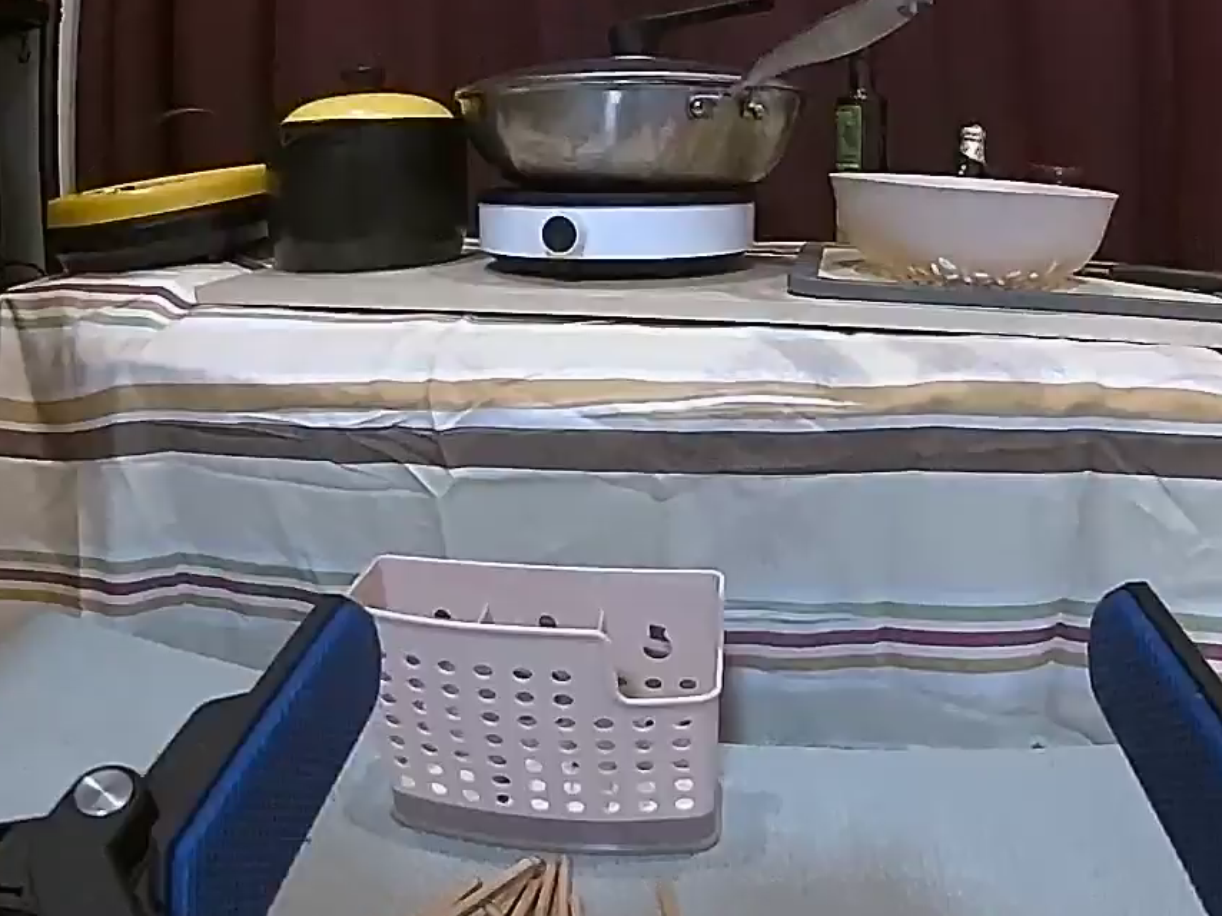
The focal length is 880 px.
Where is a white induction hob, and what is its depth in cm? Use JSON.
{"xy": [528, 229], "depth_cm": 69.3}
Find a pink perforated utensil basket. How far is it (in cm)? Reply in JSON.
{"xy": [545, 707], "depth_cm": 39.3}
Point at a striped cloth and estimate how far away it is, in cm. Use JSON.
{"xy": [919, 520], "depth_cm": 56.6}
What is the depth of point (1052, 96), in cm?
100.4
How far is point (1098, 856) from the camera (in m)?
0.39
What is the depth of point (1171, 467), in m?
0.53
